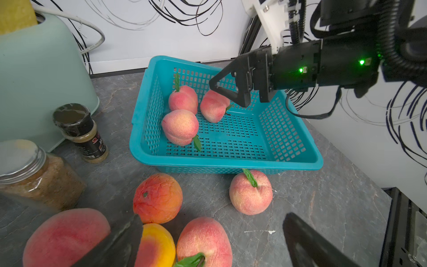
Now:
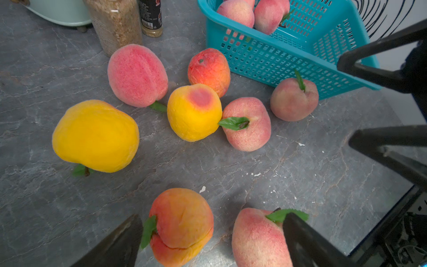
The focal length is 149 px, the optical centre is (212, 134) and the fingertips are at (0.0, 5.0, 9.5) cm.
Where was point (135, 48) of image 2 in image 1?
[56, 230]
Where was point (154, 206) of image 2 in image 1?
out of view
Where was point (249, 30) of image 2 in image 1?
[191, 161]
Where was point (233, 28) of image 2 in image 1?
[172, 165]
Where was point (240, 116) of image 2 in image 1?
[193, 254]
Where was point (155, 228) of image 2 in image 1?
out of view
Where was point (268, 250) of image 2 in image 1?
out of view
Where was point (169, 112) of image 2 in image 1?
out of view
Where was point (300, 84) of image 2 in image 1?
[251, 181]
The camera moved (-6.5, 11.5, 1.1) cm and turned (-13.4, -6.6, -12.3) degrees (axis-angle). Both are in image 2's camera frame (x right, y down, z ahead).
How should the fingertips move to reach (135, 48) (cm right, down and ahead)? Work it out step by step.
Same point in image 1: (56, 230)
Lens distortion: small, but non-square pixels can throw off triangulation
Estimated depth ≈ 17.8 cm
Right of the camera ≈ -9.2 cm
Down from the camera ≈ -9.7 cm
From the fingertips = (right, down, depth) - fingertips = (-9.2, -9.7, 17.8) - (0.0, 5.0, 9.5) = (-9.2, -14.7, 8.3) cm
Would the fingertips close on that exact spot? no
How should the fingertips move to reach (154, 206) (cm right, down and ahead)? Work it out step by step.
Same point in image 1: out of view, so can't triangulate
Estimated depth ≈ 16.1 cm
Right of the camera ≈ -6.2 cm
Down from the camera ≈ 7.2 cm
From the fingertips = (right, down, depth) - fingertips = (-6.2, 7.2, 16.1) - (0.0, 5.0, 9.5) = (-6.2, 2.2, 6.6) cm
Would the fingertips close on that exact spot? no
